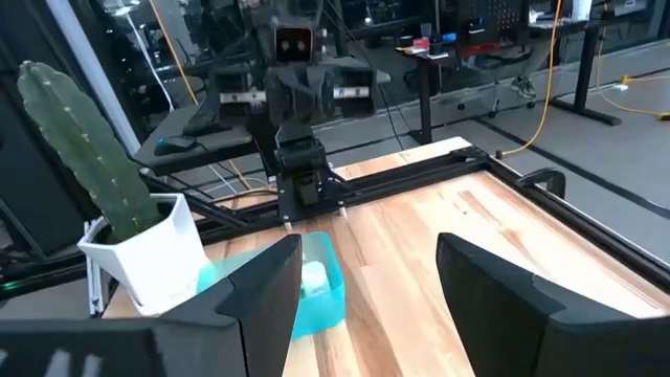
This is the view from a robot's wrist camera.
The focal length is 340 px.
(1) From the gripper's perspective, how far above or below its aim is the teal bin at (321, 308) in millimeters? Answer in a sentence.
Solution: It's 220 mm down.
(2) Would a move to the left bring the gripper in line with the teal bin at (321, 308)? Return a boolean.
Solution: true
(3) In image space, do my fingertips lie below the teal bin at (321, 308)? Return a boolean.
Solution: False.
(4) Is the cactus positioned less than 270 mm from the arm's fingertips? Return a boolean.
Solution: false
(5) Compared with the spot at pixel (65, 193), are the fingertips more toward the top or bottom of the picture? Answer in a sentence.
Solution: The fingertips are nearer the bottom of the picture than the spot at pixel (65, 193).
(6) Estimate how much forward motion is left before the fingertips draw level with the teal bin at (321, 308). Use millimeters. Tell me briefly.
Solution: About 232 mm along the axis.
